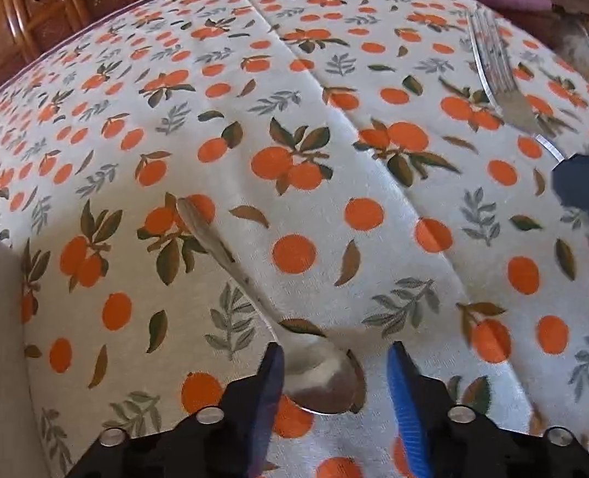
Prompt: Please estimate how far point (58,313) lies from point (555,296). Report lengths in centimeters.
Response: Looks like 28.4 cm.

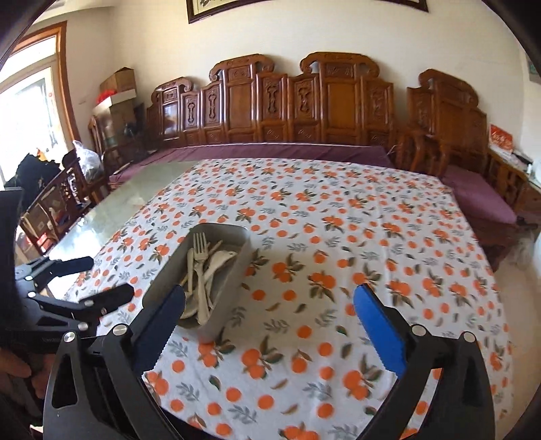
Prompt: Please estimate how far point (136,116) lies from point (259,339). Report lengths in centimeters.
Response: Looks like 233.8 cm.

